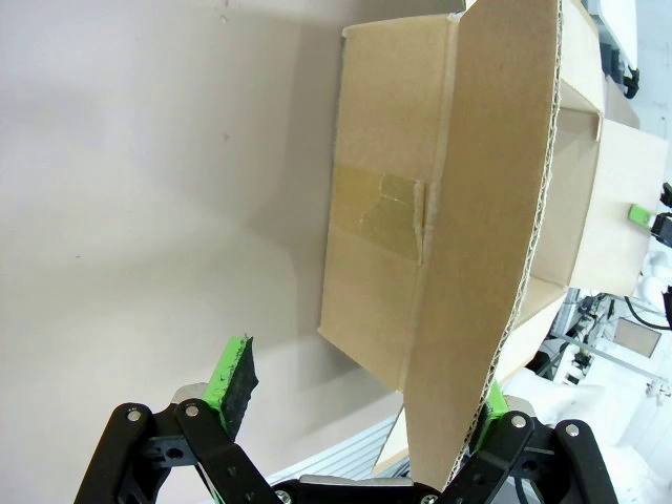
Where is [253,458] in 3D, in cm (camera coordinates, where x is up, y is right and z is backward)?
(-20.1, -8.3, -34.0)

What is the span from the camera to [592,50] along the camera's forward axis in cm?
33.1

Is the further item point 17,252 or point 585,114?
point 585,114

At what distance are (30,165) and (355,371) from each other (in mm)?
348

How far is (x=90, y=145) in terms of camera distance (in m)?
0.178

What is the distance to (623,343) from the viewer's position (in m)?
1.911

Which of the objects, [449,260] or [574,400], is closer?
[449,260]

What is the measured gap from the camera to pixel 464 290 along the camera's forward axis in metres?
0.173

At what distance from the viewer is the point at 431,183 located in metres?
0.208

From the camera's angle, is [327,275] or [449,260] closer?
[449,260]

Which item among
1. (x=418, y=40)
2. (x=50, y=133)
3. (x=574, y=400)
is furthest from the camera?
(x=574, y=400)

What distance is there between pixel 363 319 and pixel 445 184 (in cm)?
12.6

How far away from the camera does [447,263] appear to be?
193 mm

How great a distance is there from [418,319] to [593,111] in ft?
1.265

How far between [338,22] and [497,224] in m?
0.203

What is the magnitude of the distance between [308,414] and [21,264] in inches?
11.75

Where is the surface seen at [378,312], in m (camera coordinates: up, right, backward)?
(-0.039, 0.030, -0.265)

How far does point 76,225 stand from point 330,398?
29.7cm

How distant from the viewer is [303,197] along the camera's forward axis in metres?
0.282

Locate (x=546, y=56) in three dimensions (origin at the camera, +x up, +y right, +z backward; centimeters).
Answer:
(7.6, 7.9, -11.3)

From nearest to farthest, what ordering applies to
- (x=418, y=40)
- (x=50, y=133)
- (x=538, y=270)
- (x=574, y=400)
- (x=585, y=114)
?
(x=50, y=133)
(x=418, y=40)
(x=585, y=114)
(x=538, y=270)
(x=574, y=400)

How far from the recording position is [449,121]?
18.9 cm

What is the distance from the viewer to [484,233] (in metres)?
0.159
